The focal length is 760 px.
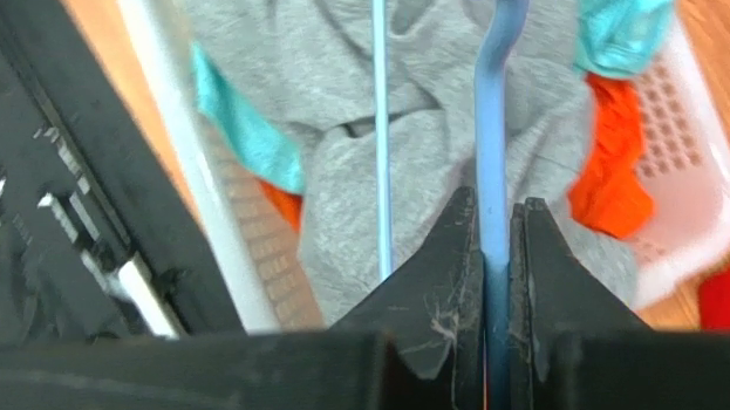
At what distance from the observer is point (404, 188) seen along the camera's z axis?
29.8cm

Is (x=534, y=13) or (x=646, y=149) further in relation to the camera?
(x=646, y=149)

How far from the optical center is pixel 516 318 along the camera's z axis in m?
0.089

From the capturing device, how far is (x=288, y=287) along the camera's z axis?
1.308 feet

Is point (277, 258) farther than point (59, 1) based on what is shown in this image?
No

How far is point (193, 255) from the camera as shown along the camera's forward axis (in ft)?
1.572

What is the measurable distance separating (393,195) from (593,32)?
0.174 m

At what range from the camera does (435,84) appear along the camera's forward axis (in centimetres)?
30.9

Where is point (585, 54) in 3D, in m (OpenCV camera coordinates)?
(0.124, -0.084, 0.407)

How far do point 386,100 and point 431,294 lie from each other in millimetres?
218

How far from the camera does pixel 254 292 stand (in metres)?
0.364

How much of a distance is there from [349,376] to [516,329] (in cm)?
5.3

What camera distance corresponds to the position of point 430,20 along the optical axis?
0.983ft

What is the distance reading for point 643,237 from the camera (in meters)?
0.419

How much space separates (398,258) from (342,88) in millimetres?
77

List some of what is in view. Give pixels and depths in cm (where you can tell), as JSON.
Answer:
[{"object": "thin periwinkle hanger", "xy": [488, 134]}, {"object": "orange garment", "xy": [611, 177], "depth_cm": 42.3}]

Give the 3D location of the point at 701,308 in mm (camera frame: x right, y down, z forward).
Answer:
(226, 71, 486)
